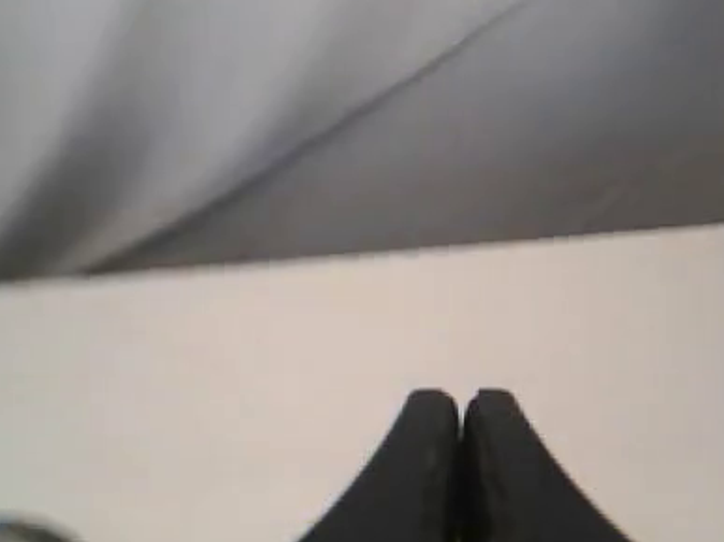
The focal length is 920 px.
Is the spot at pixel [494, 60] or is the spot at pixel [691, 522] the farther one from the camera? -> the spot at pixel [494, 60]
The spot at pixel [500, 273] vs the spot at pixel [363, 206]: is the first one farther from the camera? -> no
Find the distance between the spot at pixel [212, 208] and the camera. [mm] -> 988 mm
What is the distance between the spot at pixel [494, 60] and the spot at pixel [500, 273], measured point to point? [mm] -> 254 mm
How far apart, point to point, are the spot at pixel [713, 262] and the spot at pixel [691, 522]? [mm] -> 210 mm
